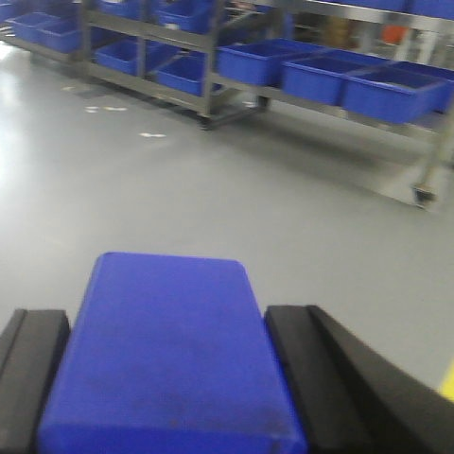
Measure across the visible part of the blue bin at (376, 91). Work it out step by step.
True size ≈ 44.9 cm
Edge pixels: (346, 85), (432, 104)
Apparent size = √((432 - 346)² + (104 - 85)²) = 88 px
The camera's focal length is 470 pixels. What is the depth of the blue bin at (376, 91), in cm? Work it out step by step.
Depth = focal length · true size / apparent size = 470 · 44.9 / 88 = 239.8 cm
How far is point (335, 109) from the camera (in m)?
2.45
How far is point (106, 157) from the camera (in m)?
2.71
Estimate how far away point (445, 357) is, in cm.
147.1
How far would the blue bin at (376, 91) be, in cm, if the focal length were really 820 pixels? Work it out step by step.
Depth = focal length · true size / apparent size = 820 · 44.9 / 88 = 418.4 cm
